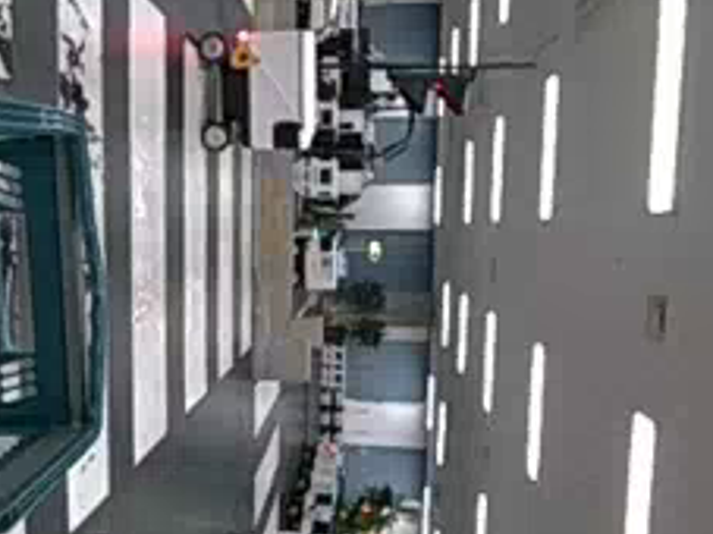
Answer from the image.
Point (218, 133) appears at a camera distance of 435.6 cm.
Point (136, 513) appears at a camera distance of 315.7 cm.
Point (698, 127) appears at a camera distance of 375.2 cm.
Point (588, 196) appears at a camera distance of 541.7 cm.
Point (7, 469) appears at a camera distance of 34.0 cm.
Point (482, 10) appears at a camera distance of 990.7 cm.
